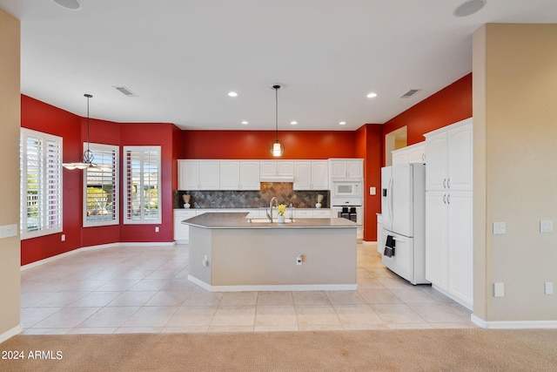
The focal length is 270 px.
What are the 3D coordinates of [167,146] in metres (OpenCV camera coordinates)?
(-2.68, -0.95, 6.60)

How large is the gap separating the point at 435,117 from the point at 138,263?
19.4 ft

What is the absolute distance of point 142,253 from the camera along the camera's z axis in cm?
592

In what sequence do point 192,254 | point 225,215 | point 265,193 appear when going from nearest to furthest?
point 192,254 < point 225,215 < point 265,193

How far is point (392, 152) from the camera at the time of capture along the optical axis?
5.55m

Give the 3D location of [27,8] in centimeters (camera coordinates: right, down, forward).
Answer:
(-224, -159, 244)

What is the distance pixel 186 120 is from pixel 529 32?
5941mm

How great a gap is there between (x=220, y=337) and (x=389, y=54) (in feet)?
11.8

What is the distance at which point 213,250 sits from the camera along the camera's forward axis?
378 centimetres

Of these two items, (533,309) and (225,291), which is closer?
(533,309)

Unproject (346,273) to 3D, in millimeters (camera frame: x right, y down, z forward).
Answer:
(953, 1226, 3811)

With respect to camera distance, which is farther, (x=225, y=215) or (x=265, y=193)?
(x=265, y=193)

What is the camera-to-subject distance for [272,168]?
7.21 metres

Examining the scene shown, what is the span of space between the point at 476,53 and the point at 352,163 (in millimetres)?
4229

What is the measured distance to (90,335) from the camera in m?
2.62

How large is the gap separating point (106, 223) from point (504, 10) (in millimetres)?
7584

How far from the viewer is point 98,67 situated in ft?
11.8

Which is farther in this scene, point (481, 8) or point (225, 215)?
point (225, 215)

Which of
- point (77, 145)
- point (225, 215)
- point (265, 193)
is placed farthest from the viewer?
point (265, 193)

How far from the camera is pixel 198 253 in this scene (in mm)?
4035

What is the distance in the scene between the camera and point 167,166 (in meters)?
6.61

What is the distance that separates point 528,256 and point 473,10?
2.39 meters

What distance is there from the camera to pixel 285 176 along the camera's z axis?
7.20 m
